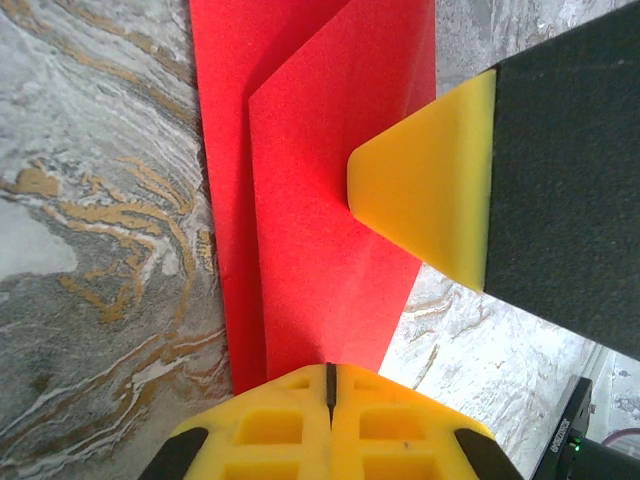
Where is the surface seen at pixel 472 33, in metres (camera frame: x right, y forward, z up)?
(0.059, 0.156, 0.083)

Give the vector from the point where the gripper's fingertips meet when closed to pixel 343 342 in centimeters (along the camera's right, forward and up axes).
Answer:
(0.4, 2.4, 0.5)

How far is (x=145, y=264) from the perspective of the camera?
0.245 ft

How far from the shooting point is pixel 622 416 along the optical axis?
0.583 metres

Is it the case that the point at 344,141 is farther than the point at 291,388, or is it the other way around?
the point at 344,141

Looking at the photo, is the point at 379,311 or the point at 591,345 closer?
the point at 379,311

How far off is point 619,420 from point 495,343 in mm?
546

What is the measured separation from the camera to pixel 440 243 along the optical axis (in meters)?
0.070

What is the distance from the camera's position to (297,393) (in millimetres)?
75

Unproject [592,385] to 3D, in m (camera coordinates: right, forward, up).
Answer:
(0.294, 0.426, -0.159)

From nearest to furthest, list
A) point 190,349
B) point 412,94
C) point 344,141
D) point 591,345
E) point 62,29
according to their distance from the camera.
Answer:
1. point 62,29
2. point 190,349
3. point 344,141
4. point 412,94
5. point 591,345

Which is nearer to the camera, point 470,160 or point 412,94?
point 470,160

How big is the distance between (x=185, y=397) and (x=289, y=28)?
0.282 ft

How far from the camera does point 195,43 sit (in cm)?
7.5

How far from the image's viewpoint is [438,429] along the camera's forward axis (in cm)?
6.2

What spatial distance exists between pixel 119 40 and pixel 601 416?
0.683 m

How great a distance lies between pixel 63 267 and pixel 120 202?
1.4cm

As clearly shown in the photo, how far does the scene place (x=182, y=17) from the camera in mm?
74

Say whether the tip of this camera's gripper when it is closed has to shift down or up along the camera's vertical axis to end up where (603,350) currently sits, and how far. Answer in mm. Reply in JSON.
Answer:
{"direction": "down", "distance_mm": 107}

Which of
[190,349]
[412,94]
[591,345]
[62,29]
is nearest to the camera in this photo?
[62,29]

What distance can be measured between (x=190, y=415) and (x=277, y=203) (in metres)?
0.051

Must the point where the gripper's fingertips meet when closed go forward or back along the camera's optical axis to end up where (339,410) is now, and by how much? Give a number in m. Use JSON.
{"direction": "back", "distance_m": 0.025}

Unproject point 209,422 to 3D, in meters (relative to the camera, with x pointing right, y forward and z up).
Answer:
(-0.019, 0.065, -0.030)

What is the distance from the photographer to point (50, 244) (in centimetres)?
6.3

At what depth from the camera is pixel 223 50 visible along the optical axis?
0.261 feet

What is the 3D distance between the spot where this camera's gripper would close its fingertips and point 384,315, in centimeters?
4.3

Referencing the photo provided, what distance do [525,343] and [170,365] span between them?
0.245 m
